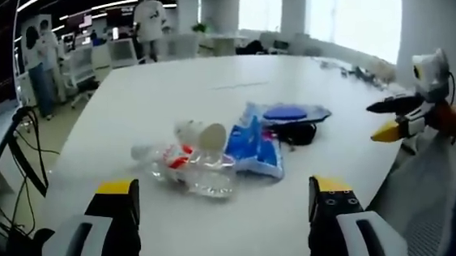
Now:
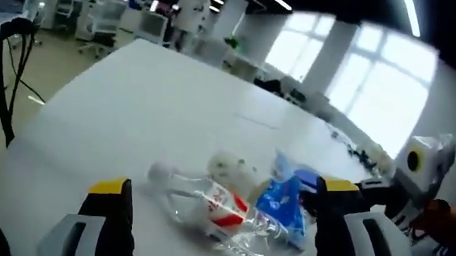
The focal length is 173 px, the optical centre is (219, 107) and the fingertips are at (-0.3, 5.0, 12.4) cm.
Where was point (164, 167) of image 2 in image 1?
[140, 147]
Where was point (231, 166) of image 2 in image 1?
[183, 128]
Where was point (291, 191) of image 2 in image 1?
[255, 130]
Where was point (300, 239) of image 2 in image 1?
[269, 168]
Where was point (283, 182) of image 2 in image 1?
[248, 126]
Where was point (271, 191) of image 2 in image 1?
[240, 136]
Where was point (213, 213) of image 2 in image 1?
[167, 161]
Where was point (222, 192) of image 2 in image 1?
[173, 146]
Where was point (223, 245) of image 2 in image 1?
[195, 187]
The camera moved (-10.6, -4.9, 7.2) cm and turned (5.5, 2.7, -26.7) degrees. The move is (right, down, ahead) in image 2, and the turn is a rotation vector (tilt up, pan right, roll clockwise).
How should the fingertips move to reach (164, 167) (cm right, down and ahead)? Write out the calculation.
Match in image 1: (140, 147)
Lens distortion: too large to triangulate
Depth ≈ 18.6 cm
Right of the camera ≈ -6.4 cm
Down from the camera ≈ 7.0 cm
Offset = (right, down, depth) - fingertips = (-6.4, 7.0, 18.6) - (-0.3, 5.0, 12.4) = (-6.1, 2.0, 6.2) cm
Would the fingertips close on that exact spot? no
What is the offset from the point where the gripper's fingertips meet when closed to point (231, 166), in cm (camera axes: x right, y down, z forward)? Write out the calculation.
Match in image 1: (183, 128)
Lens distortion: small
Corrected for the turn = (183, 128) rotated by (-5.5, -2.7, 26.7) degrees = (165, 124)
Shift in x = 165 - 231 = -66 px
Pixels from centre = 165 - 219 = -54 px
Depth = (focal length × move right - pixels from centre × move ahead) / shift = (173 × (-10.6) - (-54) × 7.2) / (-66) = (-1833.8 - (-388.8)) / (-66) = -1445 / (-66) = 21.9 cm
Right of the camera ≈ 1.6 cm
Down from the camera ≈ 7.7 cm
Offset = (right, down, depth) - fingertips = (1.6, 7.7, 21.9) - (-0.3, 5.0, 12.4) = (1.9, 2.7, 9.5) cm
Would the fingertips close on that exact spot? no
